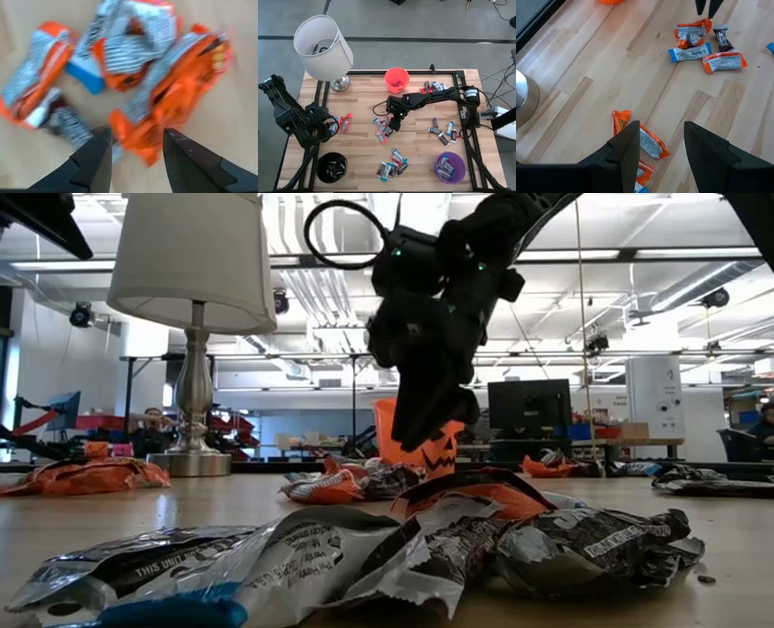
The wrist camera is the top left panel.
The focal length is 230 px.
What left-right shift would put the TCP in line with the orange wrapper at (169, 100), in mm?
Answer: right: 15mm
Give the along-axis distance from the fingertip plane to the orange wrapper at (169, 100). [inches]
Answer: 0.7in
